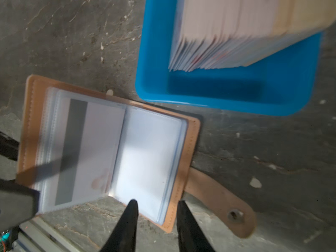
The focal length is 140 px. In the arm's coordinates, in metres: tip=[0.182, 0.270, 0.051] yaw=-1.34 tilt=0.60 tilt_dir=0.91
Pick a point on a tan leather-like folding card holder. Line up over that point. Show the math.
Tan leather-like folding card holder: pixel (190, 148)
Going straight down, the gripper lands at: (175, 184)
Offset right in the picture ≈ 0.013 m
Offset up in the picture ≈ 0.032 m
Picture right, in the arm's axes = (cos(yaw), sin(yaw)) = (cos(-1.34), sin(-1.34)) = (0.229, -0.973)
Picture up, in the arm's axes = (-sin(yaw), cos(yaw)) = (0.973, 0.229)
Move = offset right × picture right + offset up × picture up = 0.013 × (0.229, -0.973) + 0.032 × (0.973, 0.229) = (0.034, -0.005) m
New position = tip + move = (0.182, 0.270) + (0.034, -0.005) = (0.216, 0.265) m
Length of the move = √(0.034² + (-0.005)²) = 0.034 m
Lined up before the move (within 0.02 m)? 0.034 ≥ 0.02, so no
